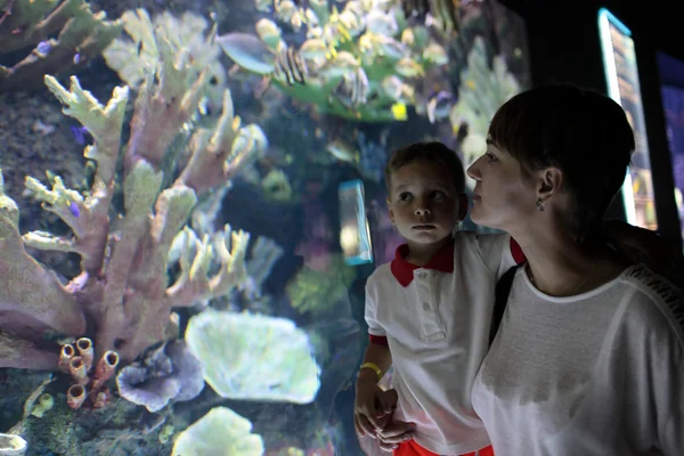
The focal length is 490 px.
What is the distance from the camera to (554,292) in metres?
0.94

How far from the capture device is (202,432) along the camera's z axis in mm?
2199

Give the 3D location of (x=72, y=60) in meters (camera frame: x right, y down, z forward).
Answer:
(-1.11, -0.69, 2.00)

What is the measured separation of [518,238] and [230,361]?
1.74m

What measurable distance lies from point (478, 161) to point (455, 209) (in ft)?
1.06

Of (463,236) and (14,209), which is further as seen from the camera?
(14,209)

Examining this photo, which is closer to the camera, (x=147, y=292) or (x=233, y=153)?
(x=147, y=292)

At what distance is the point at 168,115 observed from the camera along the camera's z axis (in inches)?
89.4

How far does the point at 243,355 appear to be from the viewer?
240 cm

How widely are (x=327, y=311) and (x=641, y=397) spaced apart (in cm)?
208

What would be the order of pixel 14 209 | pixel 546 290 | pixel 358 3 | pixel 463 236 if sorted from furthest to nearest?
1. pixel 358 3
2. pixel 14 209
3. pixel 463 236
4. pixel 546 290

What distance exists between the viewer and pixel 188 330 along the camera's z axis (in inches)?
87.7

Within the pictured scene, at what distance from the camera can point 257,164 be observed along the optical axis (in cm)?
261

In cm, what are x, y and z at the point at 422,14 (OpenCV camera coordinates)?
(59, -158, 359)

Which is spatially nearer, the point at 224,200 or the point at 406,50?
the point at 224,200

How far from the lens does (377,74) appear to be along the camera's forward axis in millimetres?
3271

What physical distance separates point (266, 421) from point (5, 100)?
180 centimetres

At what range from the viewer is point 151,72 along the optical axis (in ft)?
7.34

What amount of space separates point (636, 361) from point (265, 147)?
7.15 feet

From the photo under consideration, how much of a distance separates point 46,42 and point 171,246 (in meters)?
0.96

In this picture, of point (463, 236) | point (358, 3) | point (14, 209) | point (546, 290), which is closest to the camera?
point (546, 290)

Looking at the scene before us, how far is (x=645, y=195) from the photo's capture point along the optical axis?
5.08 metres

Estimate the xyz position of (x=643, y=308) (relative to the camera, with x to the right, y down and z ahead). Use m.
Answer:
(0.47, 0.13, 0.76)
